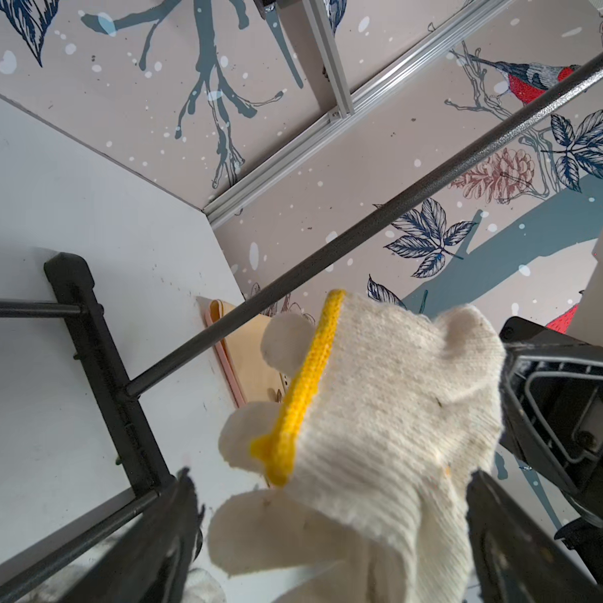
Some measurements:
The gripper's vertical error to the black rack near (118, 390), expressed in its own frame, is 5.5 in down.
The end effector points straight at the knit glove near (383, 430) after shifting 0.6 in to the right and 0.3 in up.
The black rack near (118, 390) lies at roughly 13.0 in from the camera.
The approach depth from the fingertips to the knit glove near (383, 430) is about 0.5 in.
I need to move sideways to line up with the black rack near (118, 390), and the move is 8.1 in to the left.
